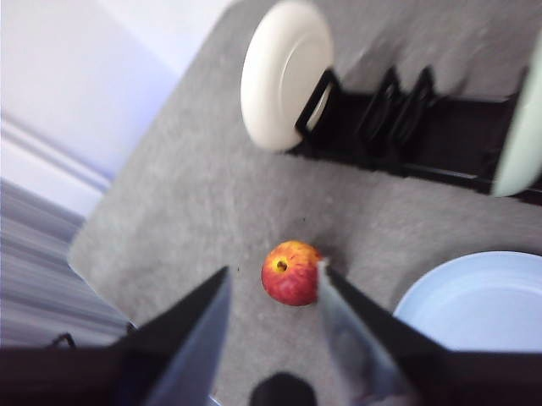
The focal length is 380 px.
Input: Suppose another picture is butted against this photo's left edge. Is the blue plate at pixel (478, 302) nearer that shared border than the opposite edge?
Output: No.
Input: Looking at a transparency of this image from its reverse side, is the blue plate at pixel (478, 302) to the right or left?
Output: Left.
